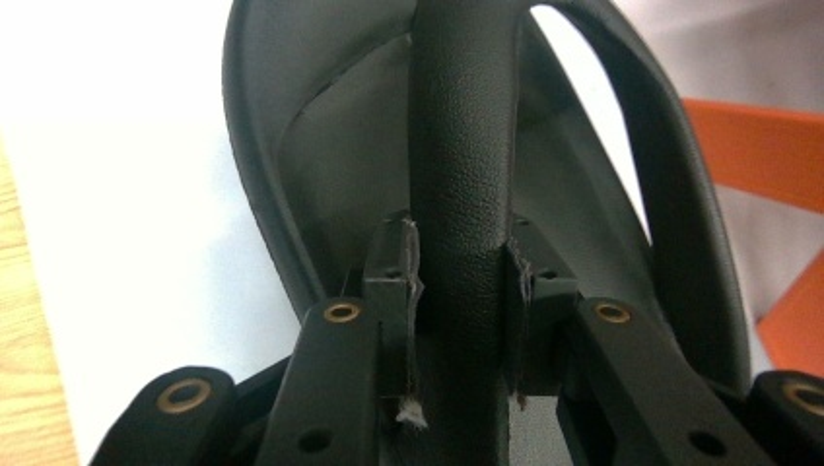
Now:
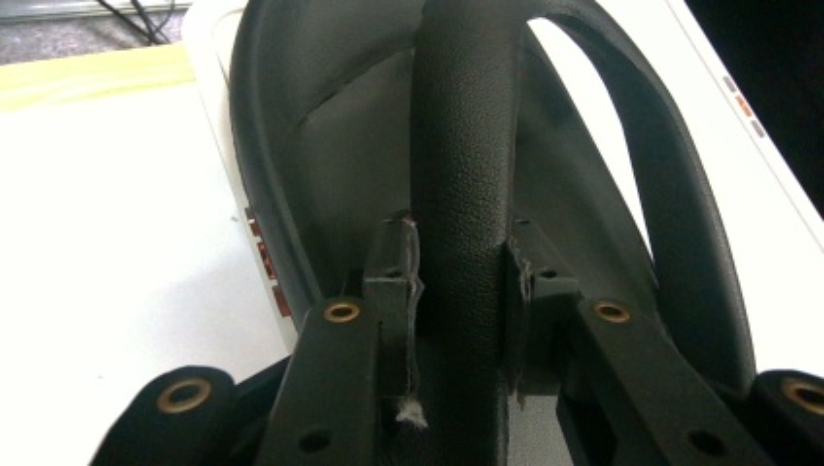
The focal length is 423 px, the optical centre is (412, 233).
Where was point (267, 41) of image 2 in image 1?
moved
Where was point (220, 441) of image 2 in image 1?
on the gripper
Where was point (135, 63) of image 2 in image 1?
out of view
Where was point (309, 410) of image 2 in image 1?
on the gripper
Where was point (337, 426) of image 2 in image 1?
on the gripper
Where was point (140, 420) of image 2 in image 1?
on the gripper
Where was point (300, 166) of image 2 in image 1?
moved
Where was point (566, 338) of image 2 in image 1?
on the gripper
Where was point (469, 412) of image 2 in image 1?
moved
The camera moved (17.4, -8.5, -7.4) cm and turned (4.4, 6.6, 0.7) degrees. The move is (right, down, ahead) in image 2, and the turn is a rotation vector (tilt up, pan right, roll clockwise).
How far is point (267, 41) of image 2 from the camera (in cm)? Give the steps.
Match in image 1: it moved, so can't triangulate
Estimated depth ≈ 13.9 cm
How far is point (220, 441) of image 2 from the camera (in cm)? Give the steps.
Match in image 1: it moves with the camera, so can't triangulate
Estimated depth ≈ 5.5 cm
